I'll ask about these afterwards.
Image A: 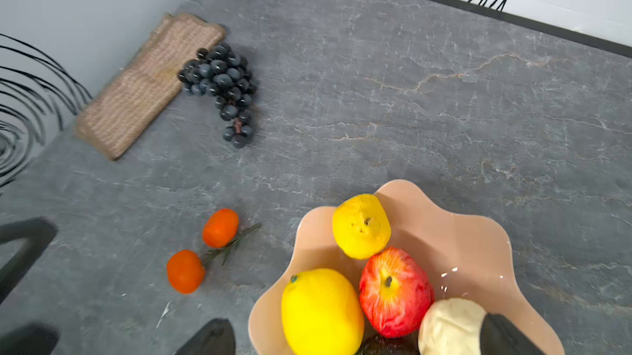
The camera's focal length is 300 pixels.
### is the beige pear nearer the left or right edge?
right

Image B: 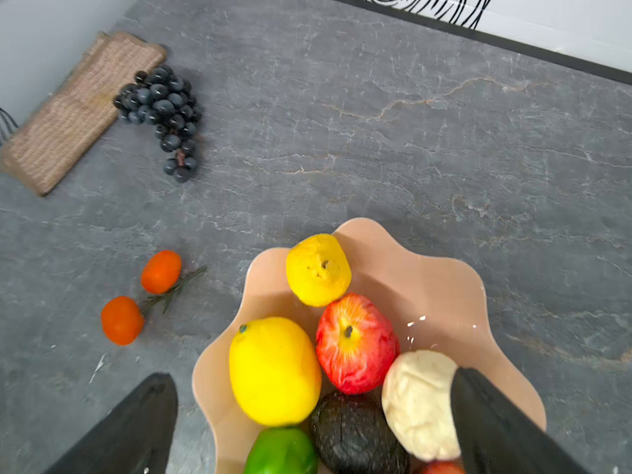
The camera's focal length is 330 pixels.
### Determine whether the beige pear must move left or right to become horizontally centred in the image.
left

